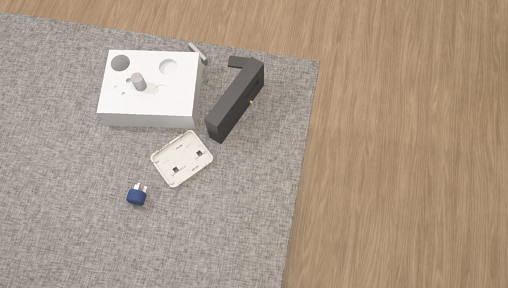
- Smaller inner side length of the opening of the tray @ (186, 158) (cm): 9.1
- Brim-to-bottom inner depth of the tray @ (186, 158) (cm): 0.9
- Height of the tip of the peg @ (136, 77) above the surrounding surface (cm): 4.0
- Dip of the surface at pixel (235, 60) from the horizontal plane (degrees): 0
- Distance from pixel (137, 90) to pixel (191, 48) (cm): 18.6
